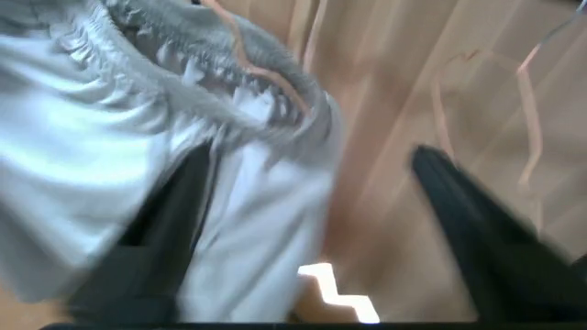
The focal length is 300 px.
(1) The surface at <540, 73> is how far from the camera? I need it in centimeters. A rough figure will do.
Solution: The surface at <540, 73> sits about 50 centimeters away.
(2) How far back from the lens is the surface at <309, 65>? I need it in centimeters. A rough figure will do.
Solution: About 71 centimeters from the camera.
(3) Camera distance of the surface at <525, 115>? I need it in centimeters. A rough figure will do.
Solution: It's roughly 54 centimeters from the lens.
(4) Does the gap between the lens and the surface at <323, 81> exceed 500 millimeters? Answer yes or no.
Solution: Yes
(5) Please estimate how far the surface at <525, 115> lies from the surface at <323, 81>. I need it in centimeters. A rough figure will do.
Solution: About 41 centimeters apart.
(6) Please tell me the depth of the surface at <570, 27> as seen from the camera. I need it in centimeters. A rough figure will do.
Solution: Depth: 45 centimeters.
